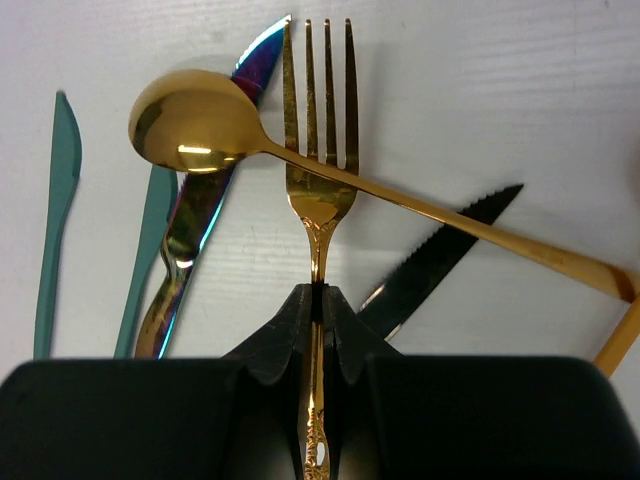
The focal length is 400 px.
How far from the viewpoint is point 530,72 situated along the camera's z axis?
0.126 meters

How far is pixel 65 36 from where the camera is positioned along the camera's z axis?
159 mm

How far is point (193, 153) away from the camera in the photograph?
0.140m

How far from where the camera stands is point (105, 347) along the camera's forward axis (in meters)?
0.231

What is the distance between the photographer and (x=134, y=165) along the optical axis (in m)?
0.176

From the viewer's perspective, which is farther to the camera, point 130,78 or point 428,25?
point 130,78

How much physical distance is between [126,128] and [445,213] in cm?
13.8

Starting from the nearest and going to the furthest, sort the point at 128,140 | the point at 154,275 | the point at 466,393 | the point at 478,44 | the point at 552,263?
1. the point at 466,393
2. the point at 478,44
3. the point at 552,263
4. the point at 128,140
5. the point at 154,275

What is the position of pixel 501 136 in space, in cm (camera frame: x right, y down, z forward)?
(6.4, -3.5, 13.6)

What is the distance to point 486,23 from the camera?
0.124 meters

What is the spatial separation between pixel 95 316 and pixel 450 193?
0.200 metres

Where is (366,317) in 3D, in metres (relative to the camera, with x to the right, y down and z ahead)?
(0.022, 0.035, 0.176)

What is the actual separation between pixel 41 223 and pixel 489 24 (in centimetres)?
22.2

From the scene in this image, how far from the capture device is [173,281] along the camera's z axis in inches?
7.70

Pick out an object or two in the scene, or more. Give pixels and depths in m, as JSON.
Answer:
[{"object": "iridescent purple knife", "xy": [200, 210], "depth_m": 0.176}, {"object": "gold spoon", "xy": [190, 125], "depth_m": 0.138}, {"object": "black serrated knife", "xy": [440, 255], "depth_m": 0.157}, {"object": "gold fork", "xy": [319, 205], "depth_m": 0.142}]

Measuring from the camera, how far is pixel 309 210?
143mm

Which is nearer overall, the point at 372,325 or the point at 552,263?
the point at 552,263

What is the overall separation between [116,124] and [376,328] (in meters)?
0.145
